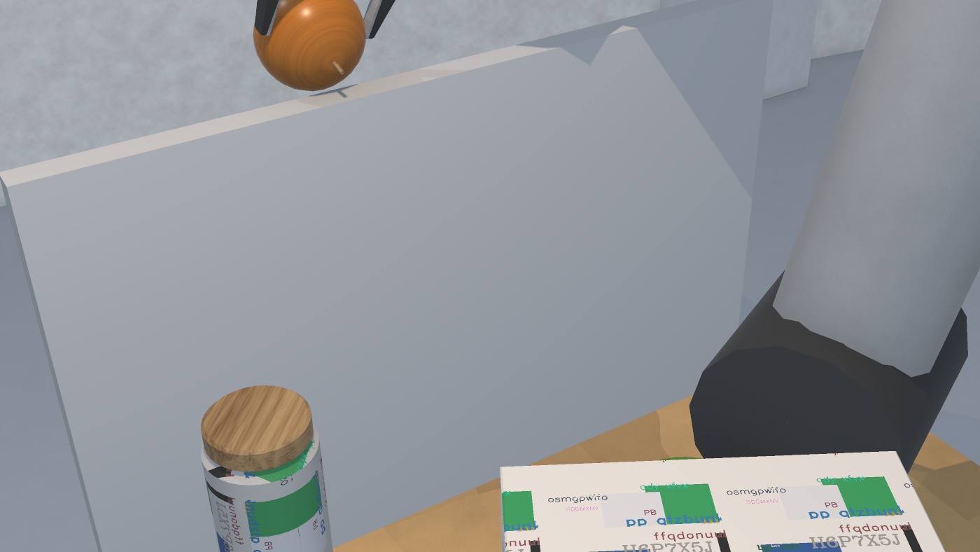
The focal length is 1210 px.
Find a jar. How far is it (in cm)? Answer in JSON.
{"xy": [264, 473], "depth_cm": 62.5}
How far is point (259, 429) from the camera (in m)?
0.630
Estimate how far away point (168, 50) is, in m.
2.988
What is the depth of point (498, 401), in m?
0.905
